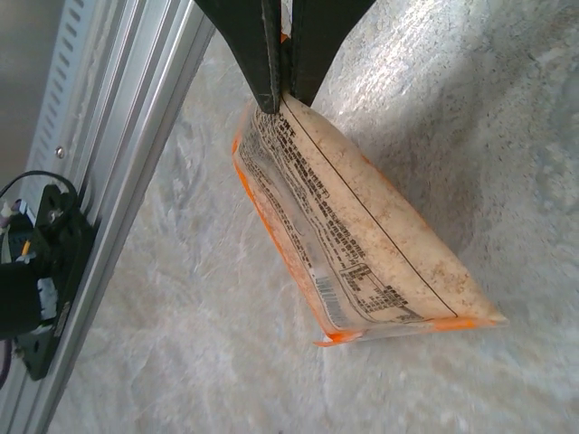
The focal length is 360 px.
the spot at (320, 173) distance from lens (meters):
0.088
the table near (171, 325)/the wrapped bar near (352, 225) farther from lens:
table
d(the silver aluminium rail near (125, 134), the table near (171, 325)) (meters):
0.129
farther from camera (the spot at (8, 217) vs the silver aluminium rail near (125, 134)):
spot at (8, 217)
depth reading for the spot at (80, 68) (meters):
0.257
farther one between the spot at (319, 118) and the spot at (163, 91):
spot at (163, 91)
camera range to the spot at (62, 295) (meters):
0.290
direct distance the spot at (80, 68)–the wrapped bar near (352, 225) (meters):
0.264
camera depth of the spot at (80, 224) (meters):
0.268
